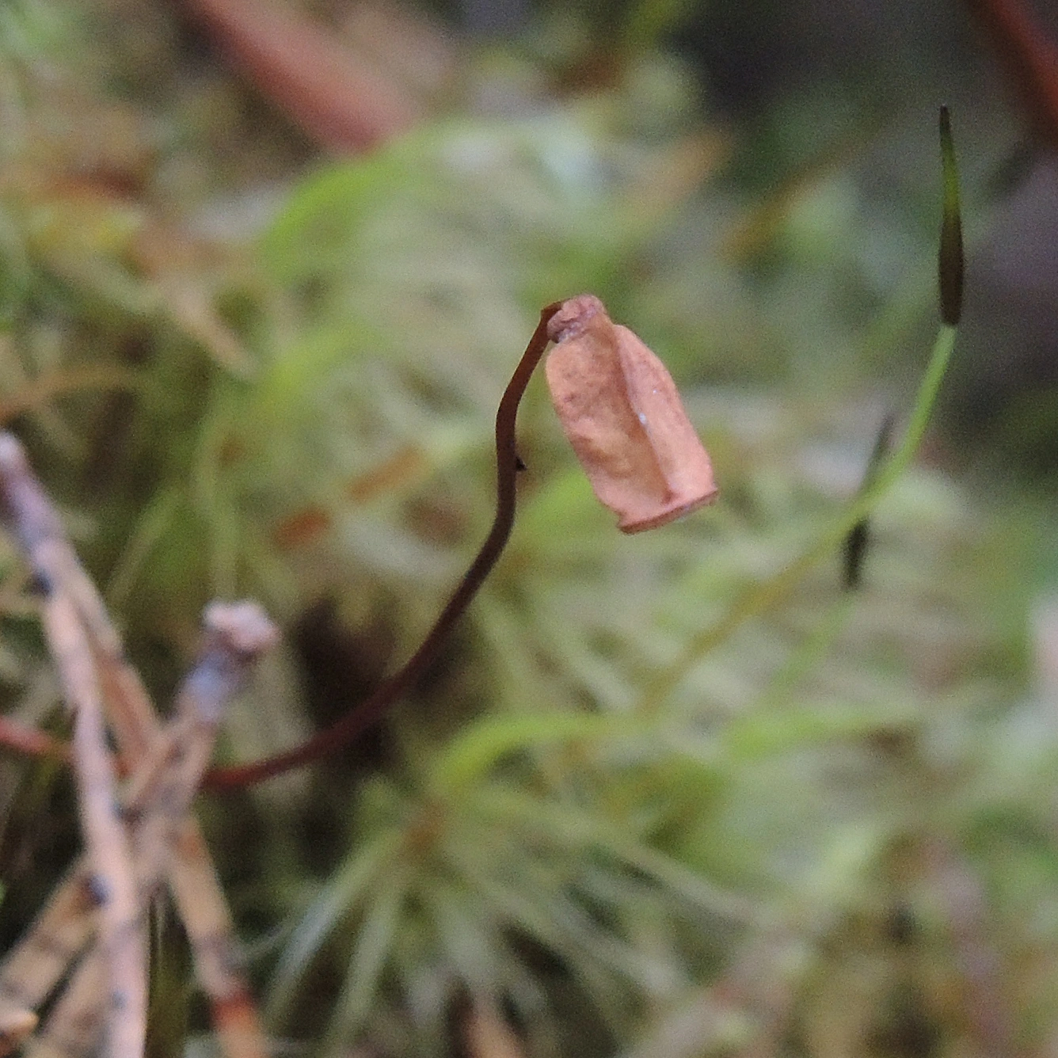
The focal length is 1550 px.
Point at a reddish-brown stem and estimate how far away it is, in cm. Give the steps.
Location: (447, 616)
Edge pixels: (248, 785), (557, 302)
Apparent size = √((557 − 248)² + (785 − 302)²) = 573 px
Physical size ≈ 1.2 cm
Distance = focal length × physical size ÷ apparent size = 1550 × 1.2 ÷ 573 = 3.2 cm
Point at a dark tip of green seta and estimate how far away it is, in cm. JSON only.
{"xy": [950, 230], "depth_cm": 3.1}
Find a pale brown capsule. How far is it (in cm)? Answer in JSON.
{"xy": [623, 419], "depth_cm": 2.7}
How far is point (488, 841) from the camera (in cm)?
4.1
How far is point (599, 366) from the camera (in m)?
0.027
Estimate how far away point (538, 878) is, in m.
0.041
